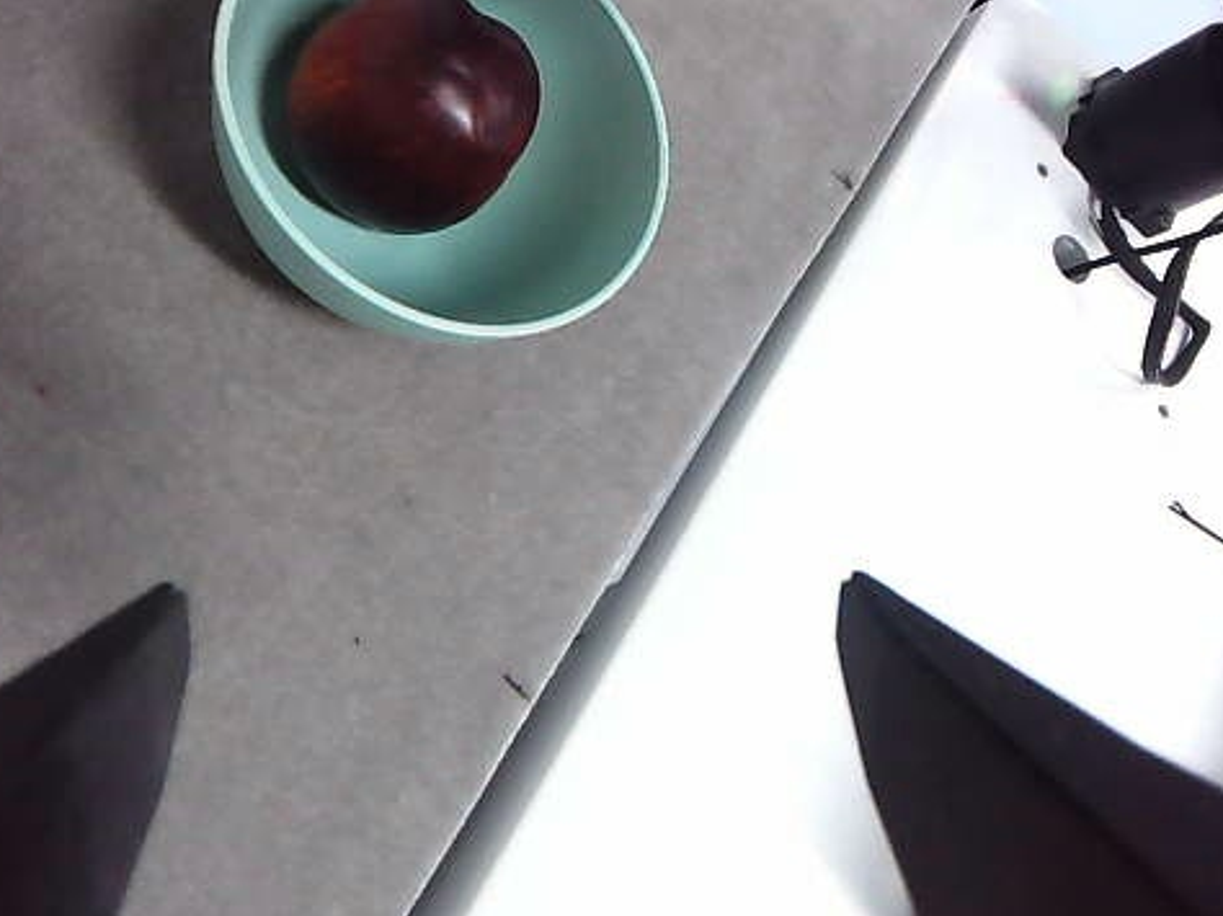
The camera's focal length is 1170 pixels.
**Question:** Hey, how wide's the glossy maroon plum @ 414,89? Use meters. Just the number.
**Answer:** 0.059

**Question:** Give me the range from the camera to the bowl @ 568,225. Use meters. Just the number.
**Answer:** 0.322

